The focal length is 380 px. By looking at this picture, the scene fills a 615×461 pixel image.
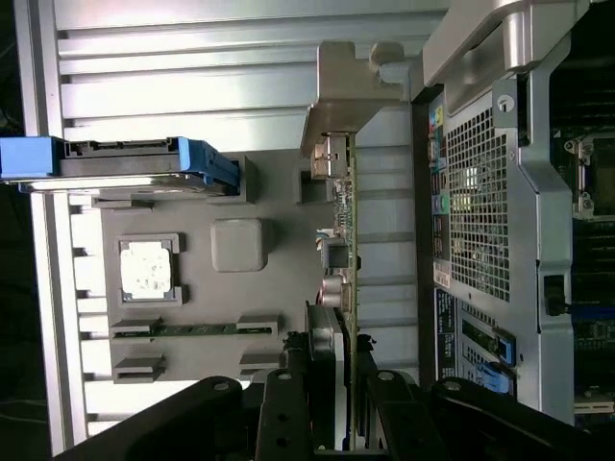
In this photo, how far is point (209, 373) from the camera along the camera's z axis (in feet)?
1.152

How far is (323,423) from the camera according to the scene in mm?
125

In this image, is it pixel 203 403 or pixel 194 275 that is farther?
pixel 194 275

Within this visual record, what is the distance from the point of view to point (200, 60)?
343 mm

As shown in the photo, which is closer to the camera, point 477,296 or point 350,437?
point 350,437

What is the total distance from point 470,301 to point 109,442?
23.9 centimetres

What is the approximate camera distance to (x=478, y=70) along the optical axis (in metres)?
0.243

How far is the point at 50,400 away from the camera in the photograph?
0.362m

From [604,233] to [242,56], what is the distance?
35.7 cm

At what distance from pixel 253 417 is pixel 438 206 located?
0.857 feet

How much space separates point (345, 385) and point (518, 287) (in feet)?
0.407

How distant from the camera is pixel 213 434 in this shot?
3.68 inches

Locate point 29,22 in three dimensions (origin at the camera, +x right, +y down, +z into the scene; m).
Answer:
(-0.256, -0.196, 0.346)

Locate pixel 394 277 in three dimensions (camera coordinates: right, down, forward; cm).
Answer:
(8.1, 3.9, 35.0)

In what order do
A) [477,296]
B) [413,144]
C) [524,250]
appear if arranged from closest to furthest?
[524,250], [477,296], [413,144]

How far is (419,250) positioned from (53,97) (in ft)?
1.195

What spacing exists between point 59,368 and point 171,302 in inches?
5.45

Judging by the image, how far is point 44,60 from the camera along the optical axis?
0.347m

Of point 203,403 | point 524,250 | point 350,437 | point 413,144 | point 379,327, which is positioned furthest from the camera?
point 379,327

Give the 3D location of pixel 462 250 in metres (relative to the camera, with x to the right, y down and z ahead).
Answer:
(0.112, 0.011, 0.270)

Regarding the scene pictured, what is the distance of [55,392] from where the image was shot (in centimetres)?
36.1

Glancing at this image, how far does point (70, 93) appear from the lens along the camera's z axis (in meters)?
0.348

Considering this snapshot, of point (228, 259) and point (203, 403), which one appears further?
point (228, 259)
